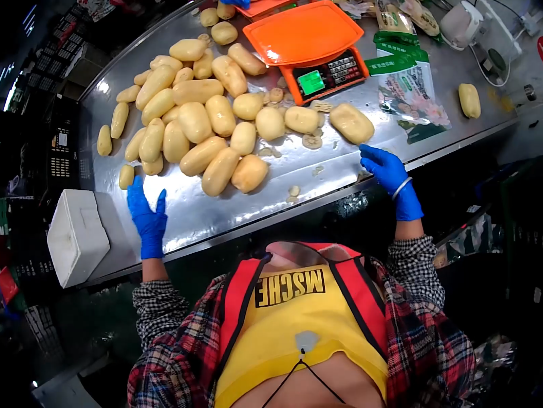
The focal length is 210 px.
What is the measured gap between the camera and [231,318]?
0.188 meters

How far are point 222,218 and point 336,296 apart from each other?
450mm

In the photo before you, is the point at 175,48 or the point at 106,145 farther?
the point at 106,145

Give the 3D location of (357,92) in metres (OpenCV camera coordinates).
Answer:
(0.244, -0.324, 0.509)

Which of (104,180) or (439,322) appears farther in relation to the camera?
(104,180)

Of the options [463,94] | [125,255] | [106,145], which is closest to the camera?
[463,94]

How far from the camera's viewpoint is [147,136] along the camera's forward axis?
49.0 cm

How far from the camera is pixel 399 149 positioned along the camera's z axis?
1.610 feet

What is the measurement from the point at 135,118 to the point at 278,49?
638 millimetres

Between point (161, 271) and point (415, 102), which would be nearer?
point (161, 271)

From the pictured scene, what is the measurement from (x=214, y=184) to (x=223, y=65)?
0.363 meters

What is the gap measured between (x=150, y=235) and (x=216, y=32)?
69.6 cm

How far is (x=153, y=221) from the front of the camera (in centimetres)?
39.9

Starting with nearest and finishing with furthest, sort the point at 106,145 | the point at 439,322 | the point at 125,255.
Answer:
1. the point at 439,322
2. the point at 106,145
3. the point at 125,255

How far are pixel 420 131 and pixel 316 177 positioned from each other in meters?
0.353

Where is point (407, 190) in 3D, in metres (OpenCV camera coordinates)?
(0.252, -0.025, 0.331)

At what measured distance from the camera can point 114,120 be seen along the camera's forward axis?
61.7cm

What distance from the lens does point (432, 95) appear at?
44.7 centimetres

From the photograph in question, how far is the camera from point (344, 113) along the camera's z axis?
1.558ft

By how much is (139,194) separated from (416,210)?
589 mm

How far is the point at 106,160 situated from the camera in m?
0.692

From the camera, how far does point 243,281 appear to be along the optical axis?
0.214 m

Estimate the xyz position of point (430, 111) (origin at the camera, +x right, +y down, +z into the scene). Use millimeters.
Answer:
(480, -287, 455)
